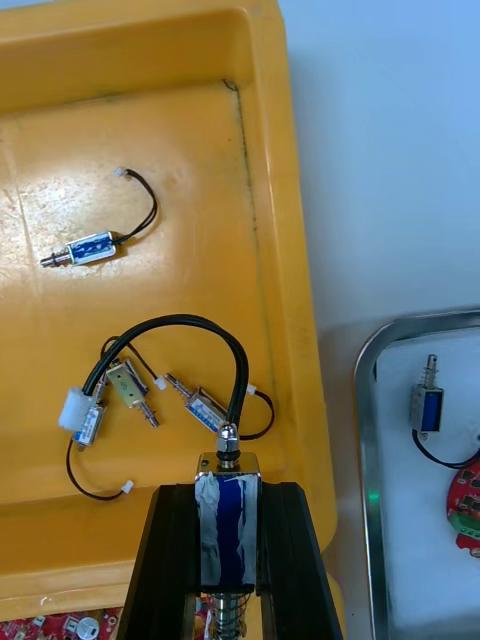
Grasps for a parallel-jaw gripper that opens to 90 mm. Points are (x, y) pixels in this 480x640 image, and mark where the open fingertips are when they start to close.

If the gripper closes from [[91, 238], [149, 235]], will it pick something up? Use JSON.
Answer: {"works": false, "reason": "finger_hits_object"}

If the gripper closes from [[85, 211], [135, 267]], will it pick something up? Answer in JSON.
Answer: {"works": true}

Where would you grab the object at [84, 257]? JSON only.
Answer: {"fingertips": [[103, 211], [136, 261]]}

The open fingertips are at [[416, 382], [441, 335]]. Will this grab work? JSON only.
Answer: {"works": false, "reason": "finger_hits_object"}

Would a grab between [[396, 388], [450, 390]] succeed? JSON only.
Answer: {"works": true}

